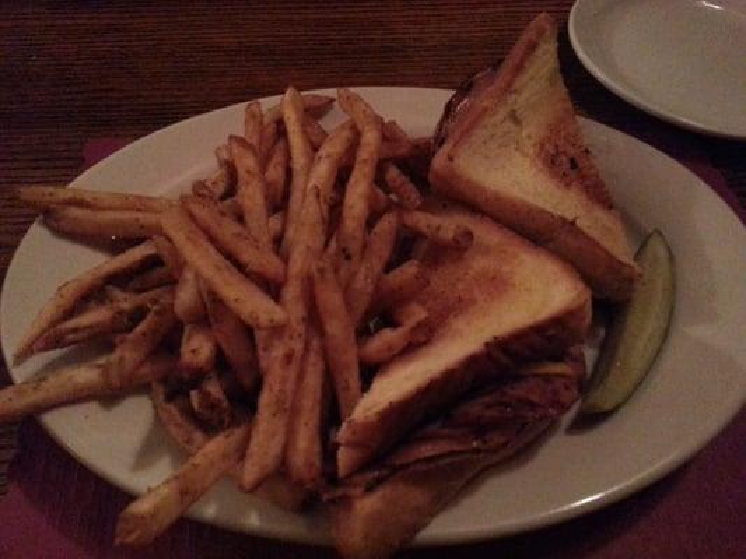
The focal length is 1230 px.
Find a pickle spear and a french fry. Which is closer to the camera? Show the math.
Pickle spear: at (634, 330), depth ≈ 49.2 cm
French fry: at (283, 352), depth ≈ 42.4 cm
Comparison: 42.4 < 49.2
Closer: french fry
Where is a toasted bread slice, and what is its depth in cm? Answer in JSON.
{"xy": [533, 162], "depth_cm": 53.2}
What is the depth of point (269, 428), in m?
0.41
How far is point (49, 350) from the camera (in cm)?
47.0
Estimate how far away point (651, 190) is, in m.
0.56
